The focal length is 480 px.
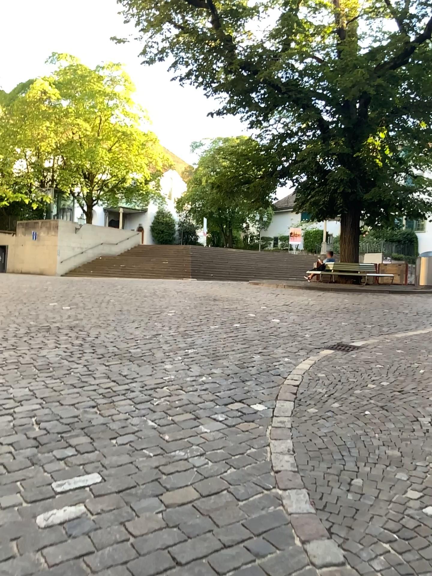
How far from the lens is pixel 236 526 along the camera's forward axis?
93.0 inches

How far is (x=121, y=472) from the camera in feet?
9.20

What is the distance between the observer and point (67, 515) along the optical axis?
2342 mm

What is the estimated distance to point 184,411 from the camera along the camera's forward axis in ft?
12.7

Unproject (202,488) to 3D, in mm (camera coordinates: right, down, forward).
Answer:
(-71, 1166, 2697)

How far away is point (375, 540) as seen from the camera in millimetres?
2291

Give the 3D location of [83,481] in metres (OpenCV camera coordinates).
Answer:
(-0.73, 1.11, 2.66)

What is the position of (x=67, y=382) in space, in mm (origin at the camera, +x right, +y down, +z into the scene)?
(-1360, 929, 4402)

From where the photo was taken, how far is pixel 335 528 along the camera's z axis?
94.5 inches

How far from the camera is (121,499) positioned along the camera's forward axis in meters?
2.52

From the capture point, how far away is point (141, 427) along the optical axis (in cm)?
349

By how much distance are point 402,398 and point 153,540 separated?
2.75 m

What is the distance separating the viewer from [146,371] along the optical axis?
4906 millimetres

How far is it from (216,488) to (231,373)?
227 cm
